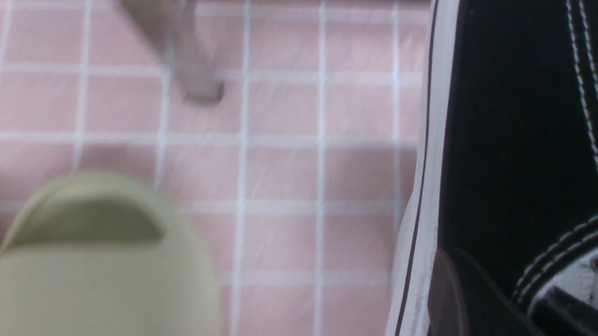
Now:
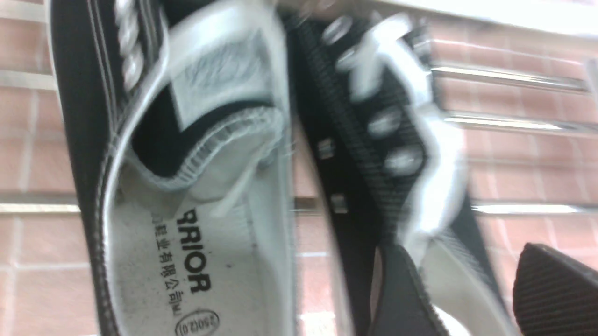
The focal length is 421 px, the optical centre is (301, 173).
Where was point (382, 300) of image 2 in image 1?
on the gripper
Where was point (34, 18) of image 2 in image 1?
out of view
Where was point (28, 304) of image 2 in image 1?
[257, 116]
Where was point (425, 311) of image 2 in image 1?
on the gripper
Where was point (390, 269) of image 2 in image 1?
on the gripper
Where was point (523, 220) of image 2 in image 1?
out of view
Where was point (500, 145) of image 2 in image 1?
out of view
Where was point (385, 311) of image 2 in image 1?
on the gripper
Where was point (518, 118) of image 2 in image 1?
out of view
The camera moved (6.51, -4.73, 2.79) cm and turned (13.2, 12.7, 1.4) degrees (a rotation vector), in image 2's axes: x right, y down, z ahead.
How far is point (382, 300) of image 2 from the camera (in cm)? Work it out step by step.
Same point in image 1: it moves with the camera, so can't triangulate
Estimated depth ≈ 8.8 cm
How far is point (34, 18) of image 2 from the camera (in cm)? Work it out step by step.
Same point in image 1: out of view, so can't triangulate
Estimated depth ≈ 29.1 cm
